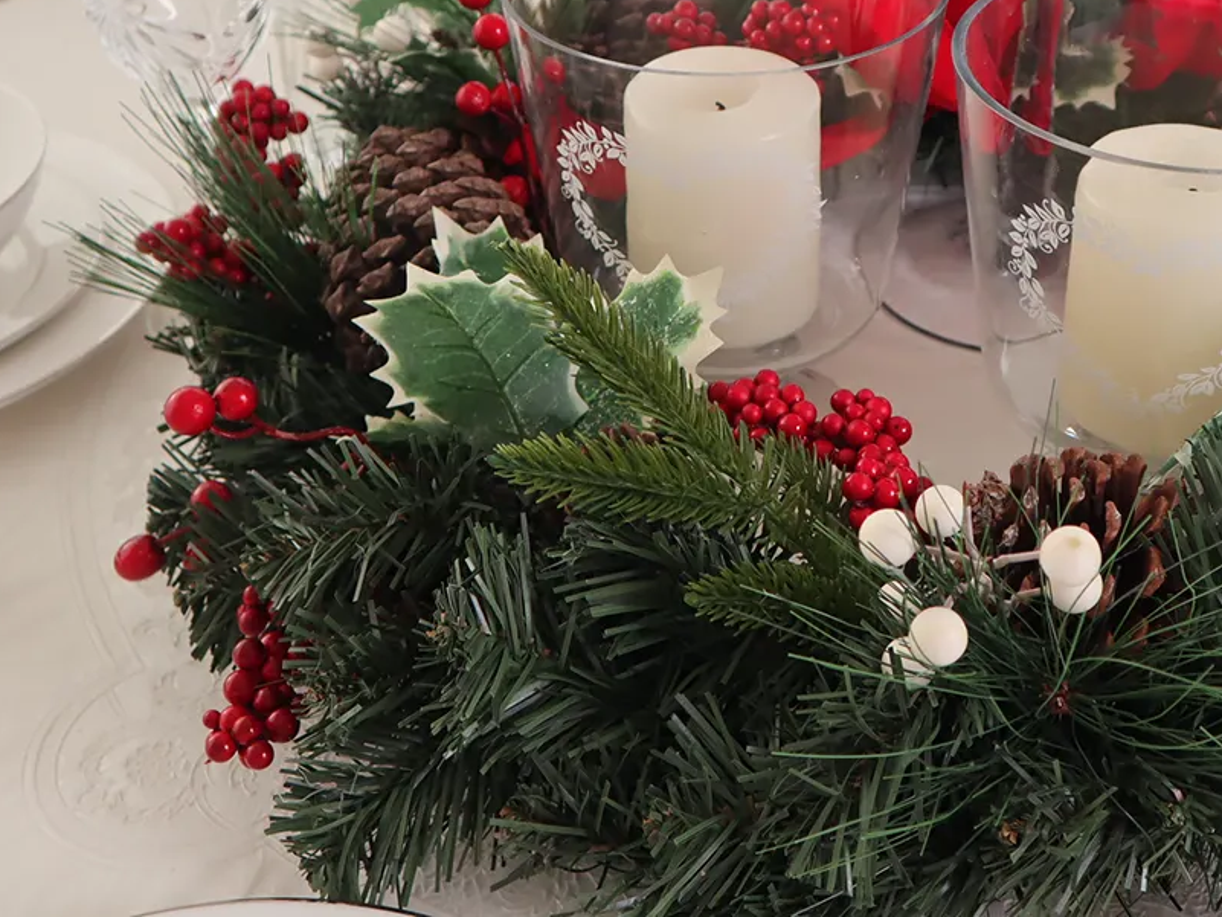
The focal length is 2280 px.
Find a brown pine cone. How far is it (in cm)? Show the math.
Pixel: (405, 222)
Edge pixels: (339, 350), (464, 133)
Span in pixels = √((464 - 339)² + (350 - 133)²) = 250 px
Actual span ≈ 8.2 cm
Distance from the camera = focal length × actual span / span in pixels = 2280 × 8.2 / 250 = 74.8 cm
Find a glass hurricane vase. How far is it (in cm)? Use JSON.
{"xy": [1173, 183], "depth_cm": 65.7}
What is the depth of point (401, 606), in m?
0.63
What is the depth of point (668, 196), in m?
0.72
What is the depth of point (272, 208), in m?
0.74
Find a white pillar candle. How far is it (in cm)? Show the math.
Pixel: (1164, 279)
Edge pixels: (1122, 446), (1205, 128)
Span in pixels = √((1205 - 1122)² + (446 - 128)²) = 329 px
Actual span ≈ 9.6 cm
Distance from the camera = focal length × actual span / span in pixels = 2280 × 9.6 / 329 = 66.5 cm
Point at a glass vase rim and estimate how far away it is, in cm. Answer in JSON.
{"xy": [1137, 162], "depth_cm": 63.7}
